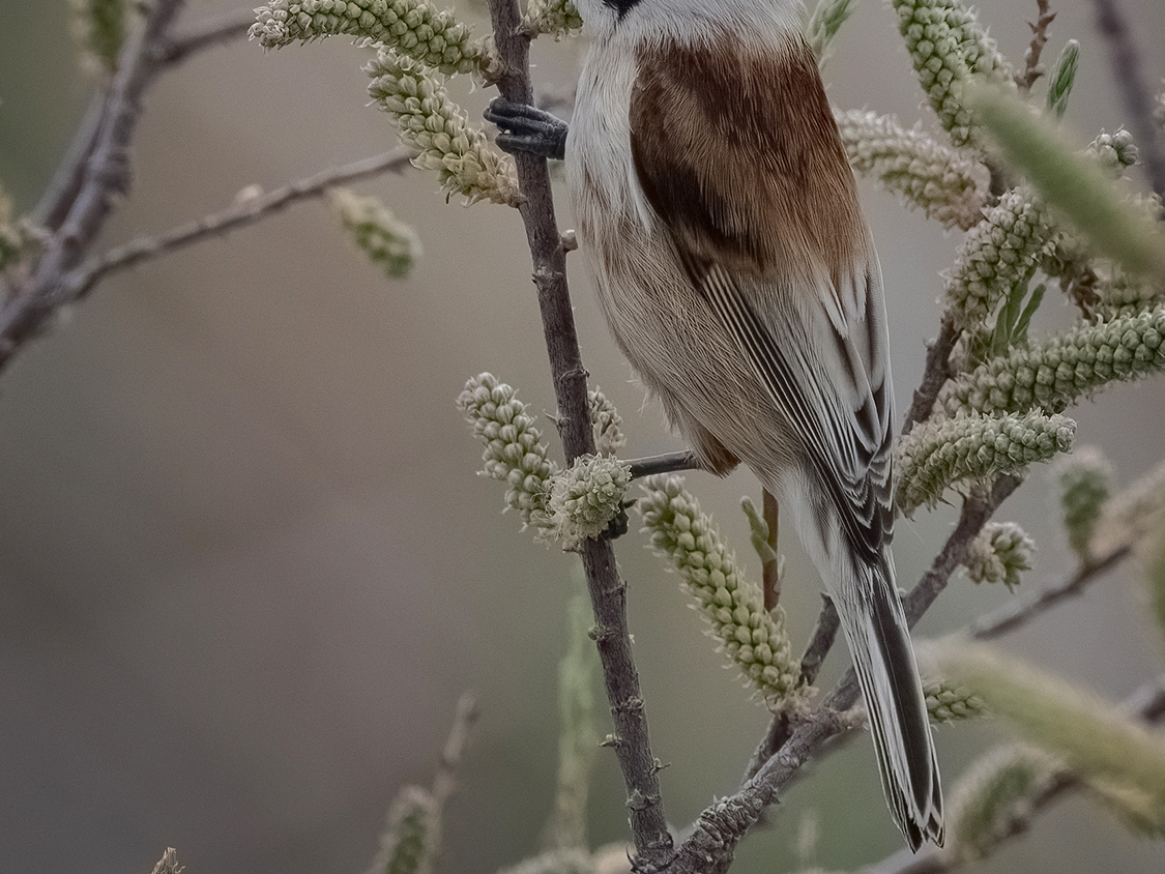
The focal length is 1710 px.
[request] Pixel (649,284) is how far from the camera, in cm? Roughly is fine. Leave out the unit.
[reply] 20
[request] Depth to the thin branch at (225,223), please. Measure in cm. Roughly is fine. Leave out the unit.
[reply] 18
[request] depth of the bird at (733,242)
Measure in cm. Roughly is fine. Leave out the unit.
[reply] 20
[request] what depth is pixel (602,144) at
Measure in cm. Roughly is fine. Leave out the unit.
[reply] 20
[request] What is the true 3D distance from the thin branch at (225,223) to the bird at (733,242), in cm? Roughly is fine. Leave out the unit.
[reply] 6
[request] Could you work out the distance between pixel (770,383) and pixel (649,284), in cm? Roughly is fine. Leave out the unit.
[reply] 2
[request] Tell me how far into the scene pixel (770,383) sits, measured from the camera. Measure in cm. Roughly is fine. Leave out the unit.
[reply] 20
[request] Checking: how far is pixel (757,59) from my camera right now, in cm? Roughly is fine. Leave out the unit.
[reply] 21
